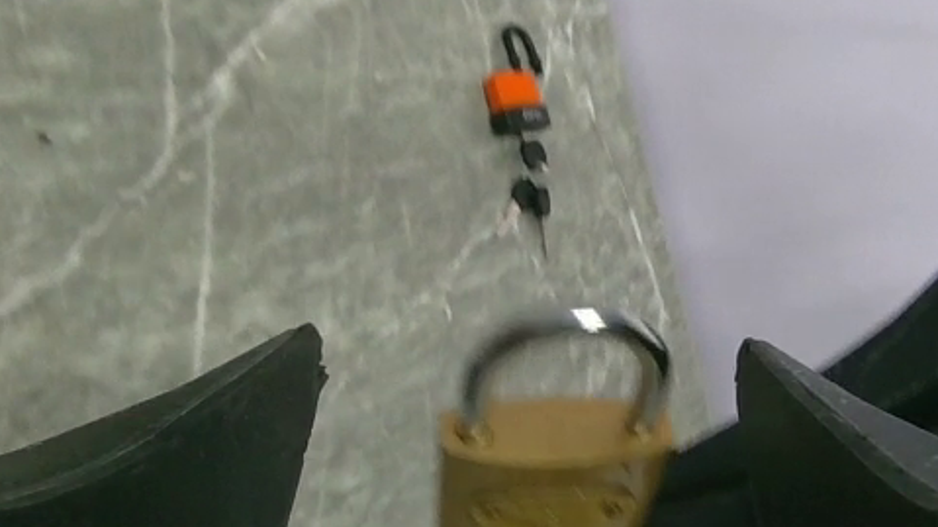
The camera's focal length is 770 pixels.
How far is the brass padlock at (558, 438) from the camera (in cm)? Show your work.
Physical size ≈ 3.7 cm
Endpoints: (439, 442), (672, 436)
Size in the image = sqrt((672 - 439)^2 + (442 - 436)^2) = 233 px
Distance from the camera = focal length * physical size / size in the image = 770 * 3.7 / 233 = 12.2 cm
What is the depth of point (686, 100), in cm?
69.6
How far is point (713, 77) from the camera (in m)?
0.675
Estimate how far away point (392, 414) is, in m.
0.450
